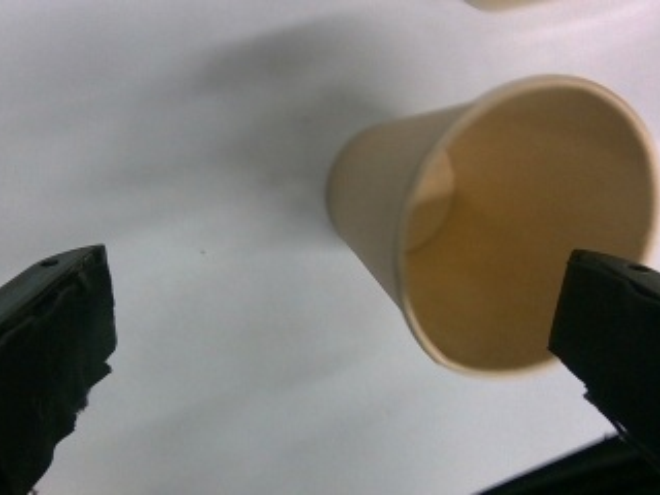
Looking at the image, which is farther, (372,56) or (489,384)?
(489,384)

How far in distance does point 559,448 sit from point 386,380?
122 mm

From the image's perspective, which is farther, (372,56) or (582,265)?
(372,56)

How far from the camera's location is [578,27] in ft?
0.619

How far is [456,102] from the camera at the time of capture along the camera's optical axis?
0.181 metres

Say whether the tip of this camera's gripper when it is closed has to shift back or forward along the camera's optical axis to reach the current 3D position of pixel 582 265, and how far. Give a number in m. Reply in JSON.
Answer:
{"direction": "back", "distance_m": 0.040}

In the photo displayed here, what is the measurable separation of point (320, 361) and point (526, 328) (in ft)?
0.309

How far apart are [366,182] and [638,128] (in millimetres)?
65

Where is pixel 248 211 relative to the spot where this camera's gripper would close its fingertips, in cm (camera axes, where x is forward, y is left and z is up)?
(5.2, 3.0, 2.1)

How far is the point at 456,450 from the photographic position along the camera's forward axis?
0.234 m

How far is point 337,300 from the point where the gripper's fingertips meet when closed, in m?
0.076

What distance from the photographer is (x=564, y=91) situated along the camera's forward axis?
0.107 metres

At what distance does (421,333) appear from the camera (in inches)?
4.19

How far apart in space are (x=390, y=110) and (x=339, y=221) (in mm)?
48

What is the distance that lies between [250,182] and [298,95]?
3.5cm

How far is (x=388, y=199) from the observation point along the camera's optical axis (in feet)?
0.349

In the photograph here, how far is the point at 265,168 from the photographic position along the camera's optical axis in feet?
0.537

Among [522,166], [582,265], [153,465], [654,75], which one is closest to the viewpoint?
[582,265]

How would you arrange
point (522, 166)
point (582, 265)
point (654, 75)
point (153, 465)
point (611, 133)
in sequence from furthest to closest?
point (654, 75)
point (153, 465)
point (522, 166)
point (611, 133)
point (582, 265)

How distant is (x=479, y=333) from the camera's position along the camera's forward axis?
132 millimetres

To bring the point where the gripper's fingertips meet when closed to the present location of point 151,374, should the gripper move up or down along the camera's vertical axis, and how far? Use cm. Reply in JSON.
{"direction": "down", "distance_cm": 4.3}

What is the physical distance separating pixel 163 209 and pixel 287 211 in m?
0.046

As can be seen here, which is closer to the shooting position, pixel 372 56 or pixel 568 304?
pixel 568 304

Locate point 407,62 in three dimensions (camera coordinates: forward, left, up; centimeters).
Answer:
(17.0, -2.9, 6.9)

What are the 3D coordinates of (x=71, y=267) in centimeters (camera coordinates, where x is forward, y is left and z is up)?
(7.5, 4.6, -0.3)

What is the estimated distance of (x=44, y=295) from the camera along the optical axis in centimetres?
6.7

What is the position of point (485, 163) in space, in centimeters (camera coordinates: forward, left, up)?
(16.6, -5.5, 3.0)
